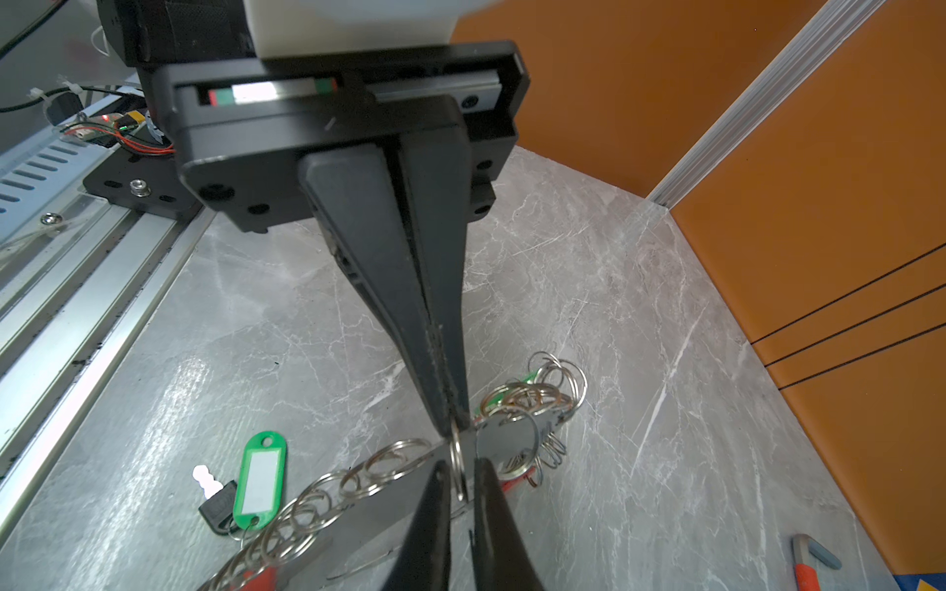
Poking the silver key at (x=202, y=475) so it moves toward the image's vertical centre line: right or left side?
left

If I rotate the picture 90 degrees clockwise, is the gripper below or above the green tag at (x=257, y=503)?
below

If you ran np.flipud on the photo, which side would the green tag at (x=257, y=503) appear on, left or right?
left

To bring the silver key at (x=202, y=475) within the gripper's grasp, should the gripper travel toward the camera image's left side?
yes

